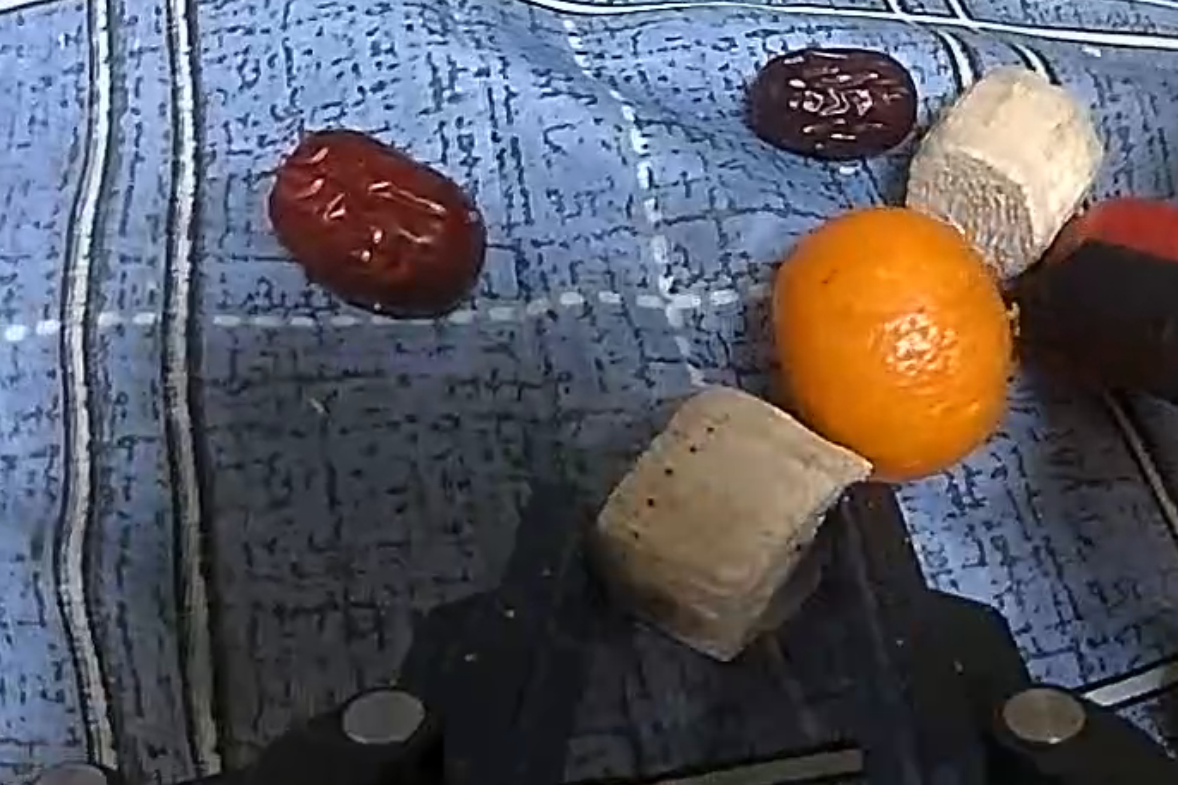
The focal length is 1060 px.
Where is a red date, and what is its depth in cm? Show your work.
Position in the image: (378, 224)
Endpoints: (338, 297), (413, 160)
Size in the image = √((413 - 338)² + (297 - 160)²) = 156 px
Physical size ≈ 2.1 cm
Depth = focal length · physical size / size in the image = 1060 · 2.1 / 156 = 14.3 cm
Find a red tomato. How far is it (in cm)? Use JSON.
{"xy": [1151, 224], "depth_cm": 15.8}
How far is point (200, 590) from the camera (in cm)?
11.2
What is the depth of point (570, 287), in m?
0.15
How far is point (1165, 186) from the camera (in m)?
0.19
